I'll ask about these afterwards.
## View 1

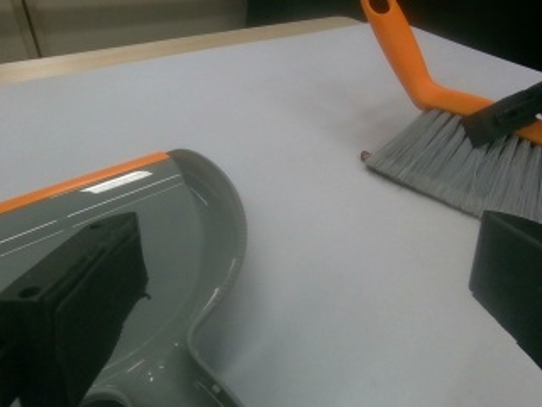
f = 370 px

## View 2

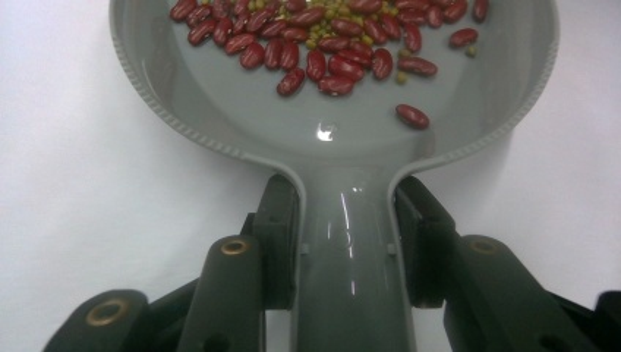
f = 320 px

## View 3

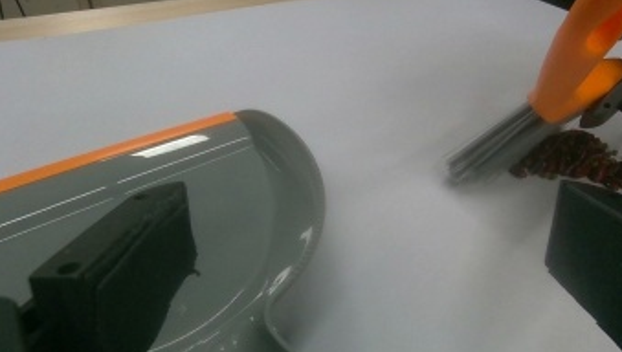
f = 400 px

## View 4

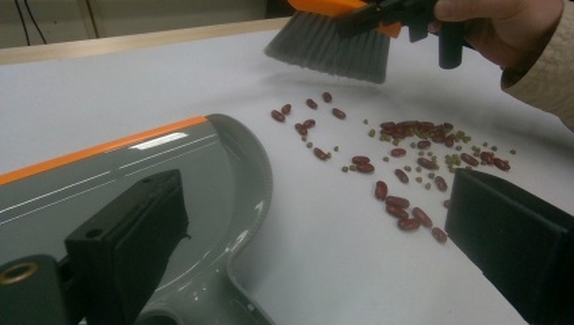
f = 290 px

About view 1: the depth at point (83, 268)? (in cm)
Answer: The camera is 6.7 cm from point (83, 268).
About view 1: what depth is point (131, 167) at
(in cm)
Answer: Looks like 24.3 cm.
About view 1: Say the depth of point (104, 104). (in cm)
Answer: 30.8 cm or so.
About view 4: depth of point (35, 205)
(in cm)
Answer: Estimated at 16.9 cm.
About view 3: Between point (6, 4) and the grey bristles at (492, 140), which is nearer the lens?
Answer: The grey bristles at (492, 140).
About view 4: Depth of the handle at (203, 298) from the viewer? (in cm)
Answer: That's 14.7 cm.
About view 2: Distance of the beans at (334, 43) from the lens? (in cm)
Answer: Its depth is about 16.3 cm.
